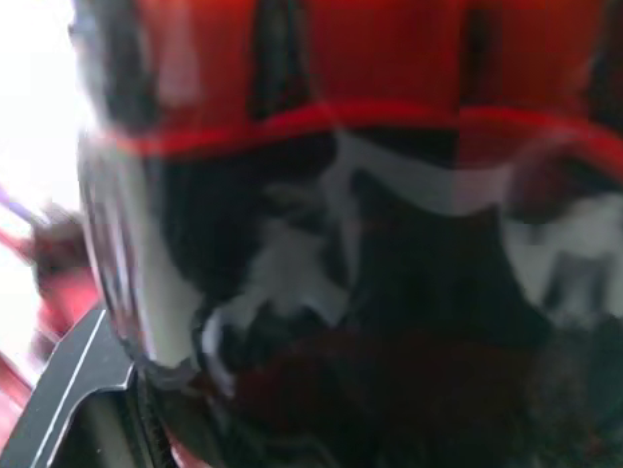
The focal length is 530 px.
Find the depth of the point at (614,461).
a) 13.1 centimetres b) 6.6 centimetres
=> b) 6.6 centimetres
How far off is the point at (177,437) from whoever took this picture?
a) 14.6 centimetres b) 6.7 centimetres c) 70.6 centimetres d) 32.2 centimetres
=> b) 6.7 centimetres
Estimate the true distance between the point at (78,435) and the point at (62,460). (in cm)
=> 0.3 centimetres
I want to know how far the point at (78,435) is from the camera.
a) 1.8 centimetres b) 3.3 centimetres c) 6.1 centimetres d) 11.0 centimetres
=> c) 6.1 centimetres
